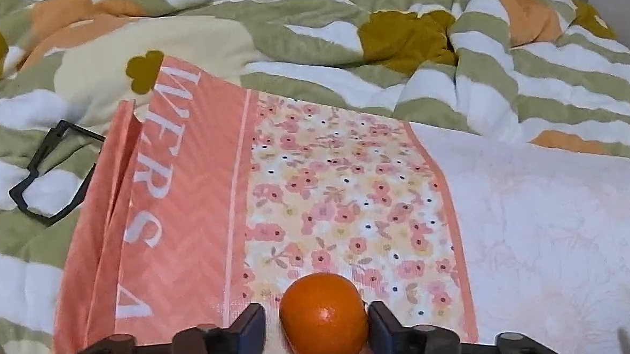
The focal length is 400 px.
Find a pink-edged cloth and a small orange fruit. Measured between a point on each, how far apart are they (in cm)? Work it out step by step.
Pink-edged cloth: pixel (232, 193), depth ≈ 20.0 cm
Small orange fruit: pixel (321, 308), depth ≈ 14.1 cm
Offset across the image ≈ 6.4 cm
Depth offset = 20.0 - 14.1 = 5.9 cm
Straight-line distance = √(offset across the image² + depth offset²) = √(6.4² + 5.9²) = 8.7 cm
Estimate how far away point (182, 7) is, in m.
0.58
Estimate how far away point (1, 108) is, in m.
0.42
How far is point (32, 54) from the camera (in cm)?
46.8
